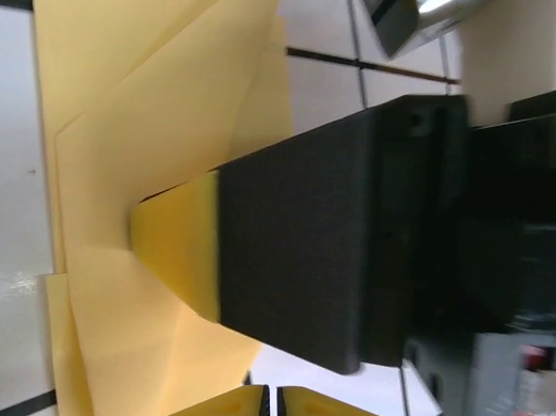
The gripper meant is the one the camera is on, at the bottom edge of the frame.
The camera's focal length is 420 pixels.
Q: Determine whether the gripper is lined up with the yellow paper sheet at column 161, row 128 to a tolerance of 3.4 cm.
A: no
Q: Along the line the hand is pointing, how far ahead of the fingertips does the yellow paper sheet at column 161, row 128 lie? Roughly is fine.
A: Roughly 7 cm.
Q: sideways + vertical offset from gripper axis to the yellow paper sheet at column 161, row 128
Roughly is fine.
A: Left: 3 cm and up: 5 cm.
